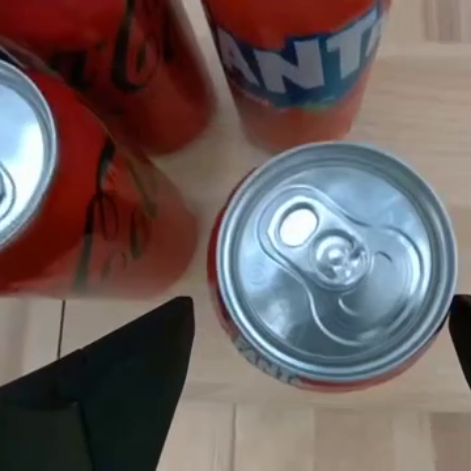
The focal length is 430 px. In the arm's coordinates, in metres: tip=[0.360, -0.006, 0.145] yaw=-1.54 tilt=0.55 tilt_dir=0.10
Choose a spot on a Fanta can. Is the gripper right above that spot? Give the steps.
Fanta can: at (332, 262)
Where the gripper would land: (327, 310)
Gap right in the image ≈ 0.000 m
Gap up in the image ≈ 0.010 m
Image right, in the arm's axes = (cos(yaw), sin(yaw)) = (cos(-1.54), sin(-1.54)) = (0.031, -1.000)
Image up, in the arm's axes = (-sin(yaw), cos(yaw)) = (1.000, 0.031)
Move = gap right × image right + gap up × image up = 0.000 × (0.031, -1.000) + 0.010 × (1.000, 0.031) = (0.010, 0.000) m
Goal = tip + move = (0.360, -0.006) + (0.010, 0.000) = (0.370, -0.006) m
Length of the move = √(0.010² + 0.000²) = 0.010 m
Lined up (within 0.02 m)? 0.010 < 0.02, so yes
